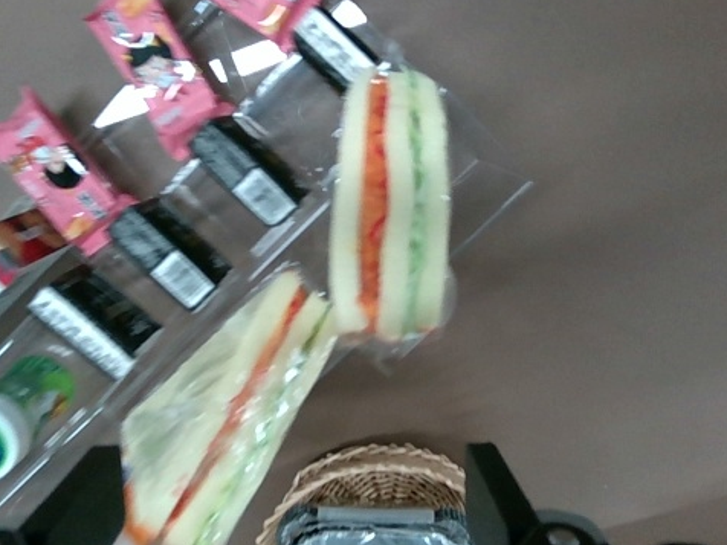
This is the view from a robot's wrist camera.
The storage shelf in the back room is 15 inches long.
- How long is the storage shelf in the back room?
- 15 inches
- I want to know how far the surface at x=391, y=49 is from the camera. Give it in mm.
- Somewhere near 458 mm.
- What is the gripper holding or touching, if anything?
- The gripper doesn't clearly appear to be holding anything.
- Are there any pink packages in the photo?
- Yes, there are.
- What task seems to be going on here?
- The robot seems to be picking up or arranging packaged food items around a clear display rack.
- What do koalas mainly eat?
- Koalas mainly eat eucalyptus leaves.
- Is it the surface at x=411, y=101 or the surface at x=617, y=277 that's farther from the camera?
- That would be the surface at x=617, y=277.
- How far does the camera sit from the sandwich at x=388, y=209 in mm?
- Estimated at 268 mm.
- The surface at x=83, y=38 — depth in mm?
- The depth is 453 mm.
